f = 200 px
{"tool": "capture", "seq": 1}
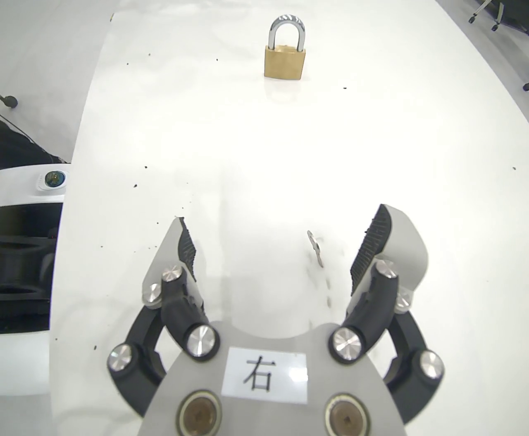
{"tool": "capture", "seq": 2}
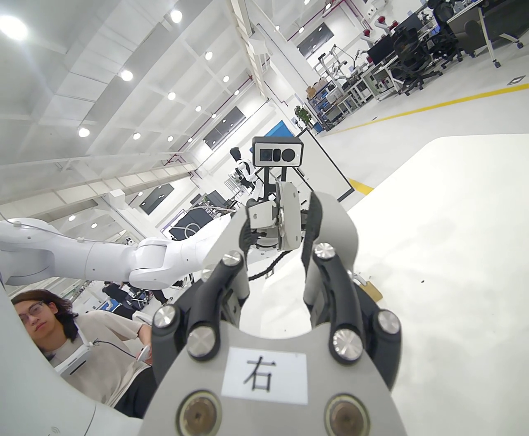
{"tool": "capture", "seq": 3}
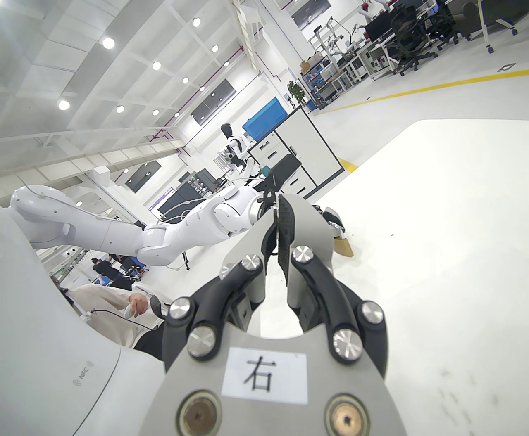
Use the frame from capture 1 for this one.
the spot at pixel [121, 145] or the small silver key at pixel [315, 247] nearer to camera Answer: The small silver key at pixel [315, 247], I think.
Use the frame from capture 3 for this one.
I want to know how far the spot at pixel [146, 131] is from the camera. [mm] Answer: 5768 millimetres, roughly.
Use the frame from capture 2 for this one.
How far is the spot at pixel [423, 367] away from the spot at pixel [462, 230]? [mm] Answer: Looks like 184 millimetres.
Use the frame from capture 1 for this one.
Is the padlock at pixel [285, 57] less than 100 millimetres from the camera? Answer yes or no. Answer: No
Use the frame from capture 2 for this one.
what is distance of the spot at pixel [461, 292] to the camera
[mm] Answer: It's 205 millimetres away.
